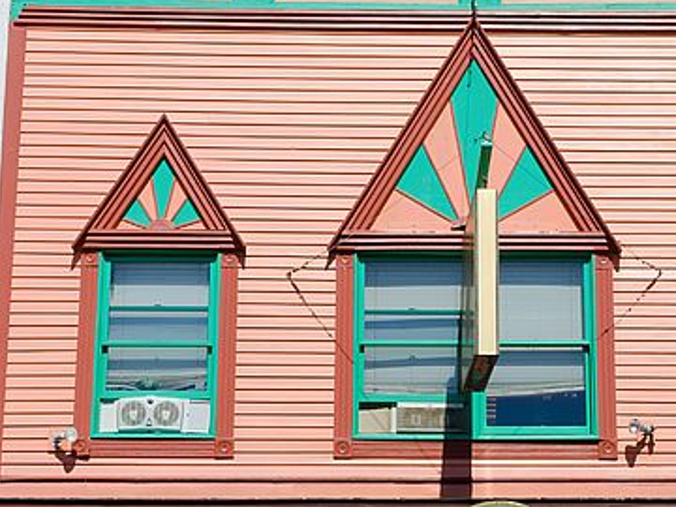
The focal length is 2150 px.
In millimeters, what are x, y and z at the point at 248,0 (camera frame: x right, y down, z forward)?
(-808, -2294, 19572)

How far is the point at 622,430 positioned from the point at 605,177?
2.31 meters

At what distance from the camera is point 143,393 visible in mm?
18474

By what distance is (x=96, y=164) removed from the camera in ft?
62.6

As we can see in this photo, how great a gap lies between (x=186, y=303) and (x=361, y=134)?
2.16 meters

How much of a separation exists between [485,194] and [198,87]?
11.2 ft

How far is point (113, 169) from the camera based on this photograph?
1903cm

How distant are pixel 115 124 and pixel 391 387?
11.2 feet

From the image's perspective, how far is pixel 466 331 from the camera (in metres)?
18.1

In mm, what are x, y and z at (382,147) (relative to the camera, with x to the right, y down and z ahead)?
(392, -941, 19063)

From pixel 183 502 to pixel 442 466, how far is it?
2816 millimetres

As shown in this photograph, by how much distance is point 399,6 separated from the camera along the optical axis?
1946 cm

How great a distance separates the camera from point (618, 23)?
63.5 feet

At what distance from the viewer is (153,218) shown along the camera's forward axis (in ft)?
61.9

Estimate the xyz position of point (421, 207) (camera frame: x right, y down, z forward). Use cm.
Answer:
(73, -40, 1885)

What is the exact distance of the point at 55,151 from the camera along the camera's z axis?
62.8 ft

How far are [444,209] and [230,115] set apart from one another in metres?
2.11

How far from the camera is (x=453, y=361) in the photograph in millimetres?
18470
